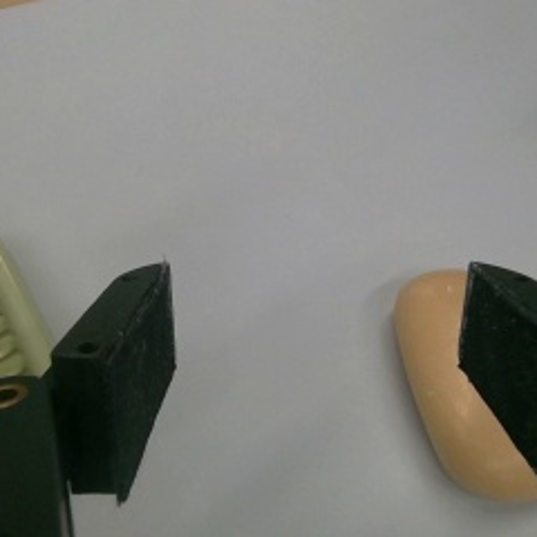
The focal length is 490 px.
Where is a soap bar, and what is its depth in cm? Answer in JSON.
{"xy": [482, 459], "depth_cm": 16.2}
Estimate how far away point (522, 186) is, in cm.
27.1
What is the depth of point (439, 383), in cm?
17.5
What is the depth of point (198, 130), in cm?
27.7
